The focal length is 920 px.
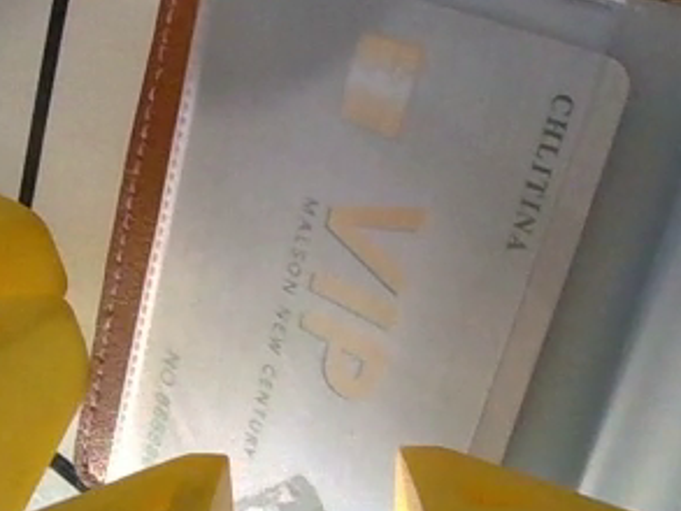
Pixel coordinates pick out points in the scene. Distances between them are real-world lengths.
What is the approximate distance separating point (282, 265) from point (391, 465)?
0.03 metres

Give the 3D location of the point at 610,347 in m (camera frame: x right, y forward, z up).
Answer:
(0.029, 0.102, -0.010)

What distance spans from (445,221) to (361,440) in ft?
0.11

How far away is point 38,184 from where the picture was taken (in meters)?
0.16

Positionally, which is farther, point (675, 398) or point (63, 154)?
point (63, 154)

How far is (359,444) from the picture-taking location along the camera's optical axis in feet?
0.42

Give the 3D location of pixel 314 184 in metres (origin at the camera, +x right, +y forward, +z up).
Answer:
(-0.004, 0.126, 0.010)

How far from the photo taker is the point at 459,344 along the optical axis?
0.376 ft

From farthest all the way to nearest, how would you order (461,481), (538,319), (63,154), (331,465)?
(63,154) > (331,465) > (538,319) > (461,481)

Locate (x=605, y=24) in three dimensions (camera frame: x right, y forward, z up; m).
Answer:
(0.029, 0.100, 0.025)

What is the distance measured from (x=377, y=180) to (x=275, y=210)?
1.9cm

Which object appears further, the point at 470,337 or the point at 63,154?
the point at 63,154

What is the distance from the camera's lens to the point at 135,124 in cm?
14.3

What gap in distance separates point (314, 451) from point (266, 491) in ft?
0.04

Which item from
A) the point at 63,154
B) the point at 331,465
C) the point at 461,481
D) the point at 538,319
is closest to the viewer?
the point at 461,481

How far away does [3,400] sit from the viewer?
3.98 inches

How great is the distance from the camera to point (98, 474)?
163 mm

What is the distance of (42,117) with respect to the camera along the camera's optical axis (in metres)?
0.16

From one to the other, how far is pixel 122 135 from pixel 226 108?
0.02 metres

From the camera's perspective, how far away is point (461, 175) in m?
0.11

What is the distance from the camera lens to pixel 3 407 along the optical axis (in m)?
0.10

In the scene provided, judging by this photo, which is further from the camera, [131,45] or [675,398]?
[131,45]

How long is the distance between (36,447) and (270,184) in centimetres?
4.7
